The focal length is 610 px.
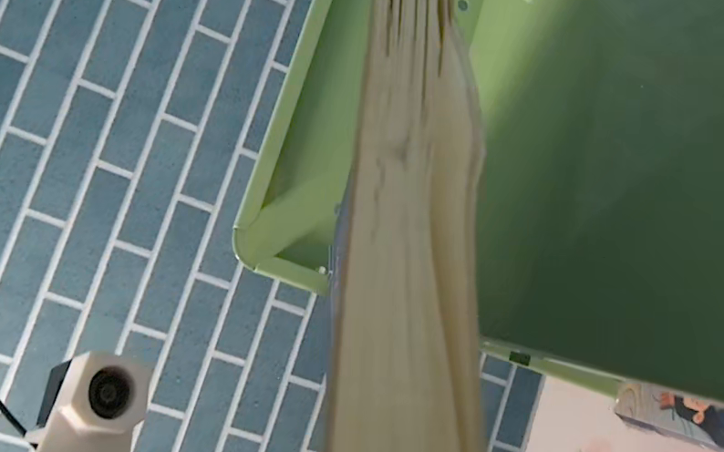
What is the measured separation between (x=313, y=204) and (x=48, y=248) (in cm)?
40.3

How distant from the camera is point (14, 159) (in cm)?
58.4

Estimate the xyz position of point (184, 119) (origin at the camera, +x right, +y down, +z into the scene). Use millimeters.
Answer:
(-176, -100, 619)

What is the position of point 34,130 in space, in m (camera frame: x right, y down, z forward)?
(-0.308, -0.085, 0.587)

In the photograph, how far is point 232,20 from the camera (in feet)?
2.064

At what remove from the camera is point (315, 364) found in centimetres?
65.2

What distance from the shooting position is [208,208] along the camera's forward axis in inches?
24.60

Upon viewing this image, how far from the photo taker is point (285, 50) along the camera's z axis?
642 mm

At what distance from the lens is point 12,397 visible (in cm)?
58.7

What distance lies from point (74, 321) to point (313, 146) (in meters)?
0.409

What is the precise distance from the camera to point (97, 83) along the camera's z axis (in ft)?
1.969

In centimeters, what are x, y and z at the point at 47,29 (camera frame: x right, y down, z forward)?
(-30.0, -17.7, 59.0)

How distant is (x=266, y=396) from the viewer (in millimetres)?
640

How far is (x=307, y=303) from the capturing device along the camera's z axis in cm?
65.0
